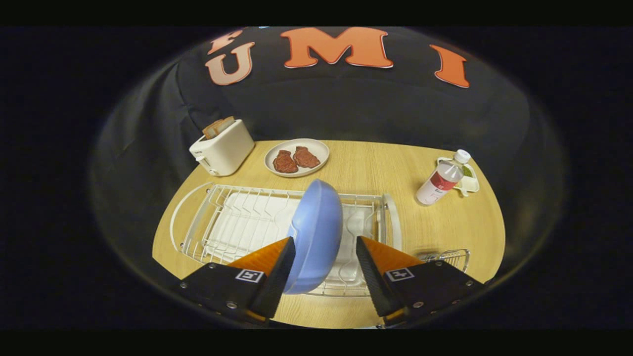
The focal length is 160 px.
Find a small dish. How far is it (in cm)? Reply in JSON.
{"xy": [317, 147], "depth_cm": 48.0}
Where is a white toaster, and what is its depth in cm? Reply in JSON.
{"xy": [220, 152], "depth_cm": 37.4}
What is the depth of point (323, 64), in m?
0.326
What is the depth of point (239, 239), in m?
0.301
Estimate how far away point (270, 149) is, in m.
0.465
